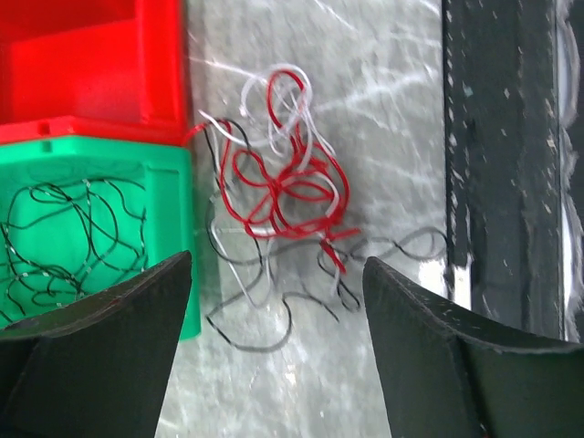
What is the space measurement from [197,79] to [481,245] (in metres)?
0.223

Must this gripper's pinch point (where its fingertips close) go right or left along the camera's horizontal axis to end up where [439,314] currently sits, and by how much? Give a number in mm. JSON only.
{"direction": "right", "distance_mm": 42}

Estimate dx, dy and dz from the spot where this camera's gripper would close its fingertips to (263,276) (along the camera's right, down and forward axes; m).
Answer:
(-0.013, 0.020, 0.097)

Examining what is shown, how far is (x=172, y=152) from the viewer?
220mm

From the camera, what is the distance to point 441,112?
0.228 meters

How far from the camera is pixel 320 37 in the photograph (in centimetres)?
24.3

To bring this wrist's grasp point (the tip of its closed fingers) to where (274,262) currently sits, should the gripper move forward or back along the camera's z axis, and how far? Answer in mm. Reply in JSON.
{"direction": "forward", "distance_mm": 96}

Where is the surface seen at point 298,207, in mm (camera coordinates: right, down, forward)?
(5, -9, 243)

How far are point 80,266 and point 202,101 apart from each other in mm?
154

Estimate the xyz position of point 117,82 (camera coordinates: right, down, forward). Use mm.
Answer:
(-130, -104, 265)

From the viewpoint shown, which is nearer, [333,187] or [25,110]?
[333,187]

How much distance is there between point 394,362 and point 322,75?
197 millimetres

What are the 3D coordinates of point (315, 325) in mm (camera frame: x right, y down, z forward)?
(16, 70, 239)

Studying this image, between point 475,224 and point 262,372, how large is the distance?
6.74 inches

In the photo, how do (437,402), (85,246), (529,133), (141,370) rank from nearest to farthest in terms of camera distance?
(437,402), (141,370), (529,133), (85,246)

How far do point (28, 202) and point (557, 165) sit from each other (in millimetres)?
369

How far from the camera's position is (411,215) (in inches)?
9.04

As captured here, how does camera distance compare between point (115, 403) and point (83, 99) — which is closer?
point (115, 403)

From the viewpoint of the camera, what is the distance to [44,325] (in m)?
0.075

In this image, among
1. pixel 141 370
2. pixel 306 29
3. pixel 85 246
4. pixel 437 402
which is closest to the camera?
pixel 437 402

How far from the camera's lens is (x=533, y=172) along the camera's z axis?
0.215m

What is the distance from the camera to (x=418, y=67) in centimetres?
23.1

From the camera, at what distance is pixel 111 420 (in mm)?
86

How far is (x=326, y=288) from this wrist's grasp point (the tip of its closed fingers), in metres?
0.098

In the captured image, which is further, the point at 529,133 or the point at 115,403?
the point at 529,133

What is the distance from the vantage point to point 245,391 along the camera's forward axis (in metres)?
0.247

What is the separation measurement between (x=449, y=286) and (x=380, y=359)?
124 millimetres
